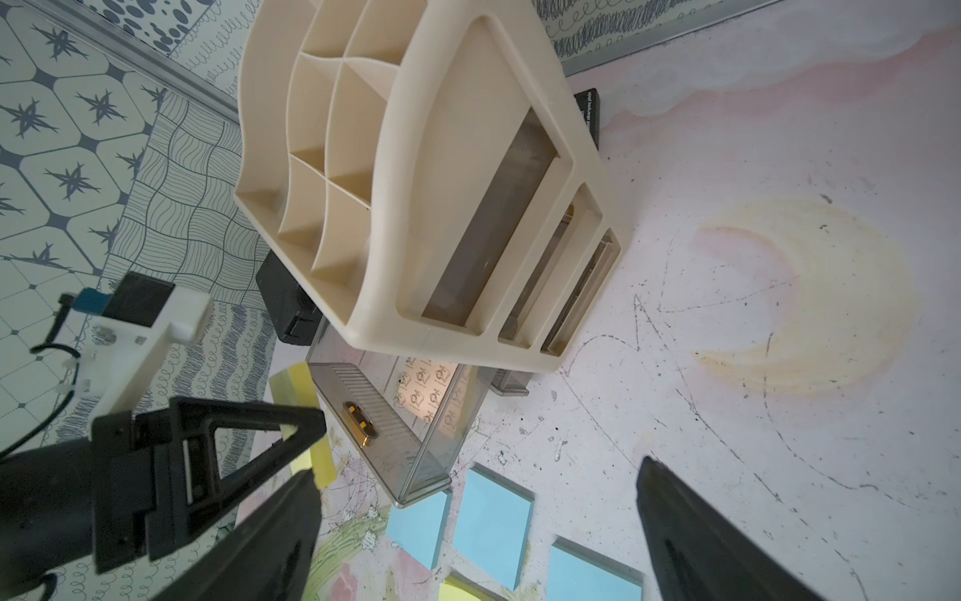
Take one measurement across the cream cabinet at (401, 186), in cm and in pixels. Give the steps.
Actual size ≈ 28.5 cm
Edges: (236, 186), (609, 186)
Apparent size = 609 - 236 = 373 px
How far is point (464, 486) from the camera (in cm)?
38.1
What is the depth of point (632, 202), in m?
0.347
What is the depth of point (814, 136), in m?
0.277
